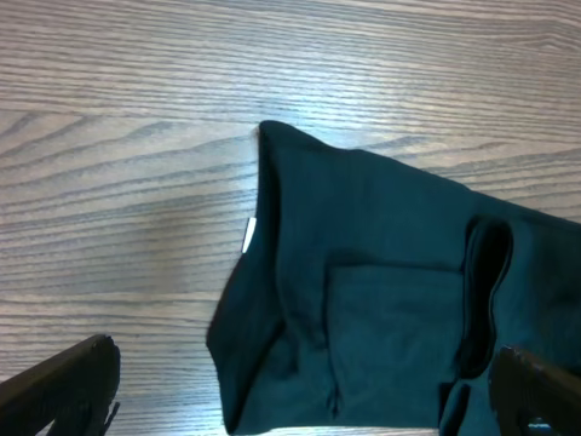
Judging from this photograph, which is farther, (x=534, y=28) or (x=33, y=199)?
(x=534, y=28)

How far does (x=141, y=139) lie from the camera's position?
0.273 metres

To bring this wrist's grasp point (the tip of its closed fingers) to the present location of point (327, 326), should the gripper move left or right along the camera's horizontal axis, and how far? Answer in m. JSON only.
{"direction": "right", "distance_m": 0.024}

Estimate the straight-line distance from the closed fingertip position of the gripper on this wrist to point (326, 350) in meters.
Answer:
0.208

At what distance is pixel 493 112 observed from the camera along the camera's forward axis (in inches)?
12.17

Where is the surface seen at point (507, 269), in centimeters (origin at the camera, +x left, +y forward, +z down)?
(-17.0, 29.9, 4.0)

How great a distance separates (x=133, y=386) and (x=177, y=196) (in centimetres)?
13.7

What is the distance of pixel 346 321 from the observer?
0.285 meters

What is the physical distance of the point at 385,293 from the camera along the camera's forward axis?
29.3 cm

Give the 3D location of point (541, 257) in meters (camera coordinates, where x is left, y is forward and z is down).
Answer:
(-0.202, 0.306, 0.032)

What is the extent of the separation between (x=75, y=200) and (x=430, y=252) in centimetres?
25.6

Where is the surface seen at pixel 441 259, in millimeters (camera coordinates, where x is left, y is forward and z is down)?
(-117, 301, 32)

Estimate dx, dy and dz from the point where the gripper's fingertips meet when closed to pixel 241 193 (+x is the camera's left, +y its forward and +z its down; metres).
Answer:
(0.038, 0.189, -0.052)

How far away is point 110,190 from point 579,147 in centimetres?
37.4

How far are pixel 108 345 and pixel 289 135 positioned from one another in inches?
8.53

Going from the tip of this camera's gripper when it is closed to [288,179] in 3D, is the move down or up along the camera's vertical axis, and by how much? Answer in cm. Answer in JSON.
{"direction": "up", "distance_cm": 6.1}

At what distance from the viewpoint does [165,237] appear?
27.8cm

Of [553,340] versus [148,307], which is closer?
[148,307]

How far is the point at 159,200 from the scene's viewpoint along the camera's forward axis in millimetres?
276

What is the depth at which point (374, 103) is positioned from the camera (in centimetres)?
29.5

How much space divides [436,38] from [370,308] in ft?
0.701

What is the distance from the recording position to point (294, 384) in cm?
28.8

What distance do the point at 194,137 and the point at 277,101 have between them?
65 millimetres

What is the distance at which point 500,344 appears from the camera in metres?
0.301

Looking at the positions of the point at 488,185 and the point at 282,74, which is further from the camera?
the point at 488,185
